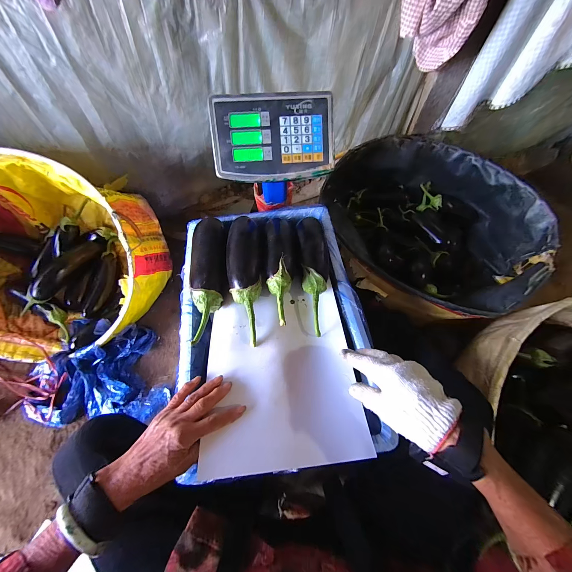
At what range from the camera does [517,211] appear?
0.752 metres

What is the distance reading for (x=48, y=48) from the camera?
0.539m

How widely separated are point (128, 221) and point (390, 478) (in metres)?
0.789

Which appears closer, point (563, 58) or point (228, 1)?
point (228, 1)

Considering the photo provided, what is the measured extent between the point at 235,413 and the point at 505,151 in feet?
4.773

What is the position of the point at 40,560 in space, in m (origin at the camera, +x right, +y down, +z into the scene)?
(-0.233, 0.261, 0.237)

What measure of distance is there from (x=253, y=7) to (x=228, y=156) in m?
0.378

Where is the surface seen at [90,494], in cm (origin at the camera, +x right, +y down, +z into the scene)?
(-21.3, 22.8, 27.2)

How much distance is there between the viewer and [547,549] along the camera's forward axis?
0.223 meters

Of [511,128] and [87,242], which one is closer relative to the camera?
[87,242]

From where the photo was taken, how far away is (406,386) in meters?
0.300

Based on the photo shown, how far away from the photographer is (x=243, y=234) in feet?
1.767

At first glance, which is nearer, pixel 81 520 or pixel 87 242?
pixel 81 520

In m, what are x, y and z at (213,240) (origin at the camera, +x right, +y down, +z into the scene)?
(-0.153, -0.096, 0.529)

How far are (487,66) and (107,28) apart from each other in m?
0.870

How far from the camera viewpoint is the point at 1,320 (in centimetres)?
71.4

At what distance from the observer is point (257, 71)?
2.161ft

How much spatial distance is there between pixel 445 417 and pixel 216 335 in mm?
349

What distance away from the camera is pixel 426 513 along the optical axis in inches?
13.95

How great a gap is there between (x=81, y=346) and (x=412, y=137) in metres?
1.182

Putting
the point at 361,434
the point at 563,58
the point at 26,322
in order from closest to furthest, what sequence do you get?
the point at 361,434, the point at 563,58, the point at 26,322

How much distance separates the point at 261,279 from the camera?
0.472m

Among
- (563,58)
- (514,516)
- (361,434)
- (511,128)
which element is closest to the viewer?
(514,516)
